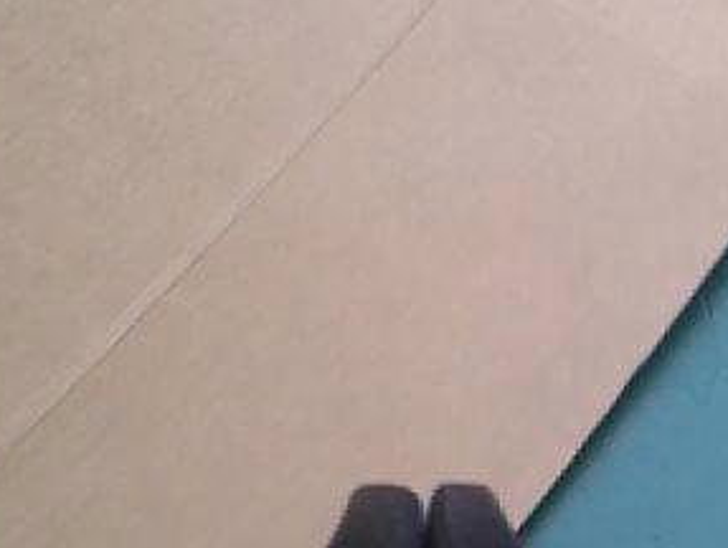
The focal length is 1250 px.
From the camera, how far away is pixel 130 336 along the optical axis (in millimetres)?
287

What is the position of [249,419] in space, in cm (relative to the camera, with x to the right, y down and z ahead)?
(-2.5, 3.2, 27.7)

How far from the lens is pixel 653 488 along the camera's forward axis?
0.272m

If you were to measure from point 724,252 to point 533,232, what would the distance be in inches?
1.85

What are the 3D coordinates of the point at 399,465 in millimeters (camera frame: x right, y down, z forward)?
(8, 42, 272)

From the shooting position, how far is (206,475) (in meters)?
0.271

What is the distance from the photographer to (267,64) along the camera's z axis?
32.5 cm

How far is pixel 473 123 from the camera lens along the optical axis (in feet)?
1.042

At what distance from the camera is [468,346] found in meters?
0.287

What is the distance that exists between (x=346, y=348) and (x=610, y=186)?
8.0 cm

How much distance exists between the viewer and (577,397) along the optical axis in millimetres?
282

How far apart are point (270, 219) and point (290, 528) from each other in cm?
7.7

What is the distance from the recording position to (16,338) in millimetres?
287

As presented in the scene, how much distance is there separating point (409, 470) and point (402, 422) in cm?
1.1

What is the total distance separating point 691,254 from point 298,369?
0.325 feet

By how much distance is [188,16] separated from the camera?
1.090ft

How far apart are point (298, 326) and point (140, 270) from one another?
0.040 metres

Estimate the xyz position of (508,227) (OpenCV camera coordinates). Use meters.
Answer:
(0.035, -0.011, 0.303)
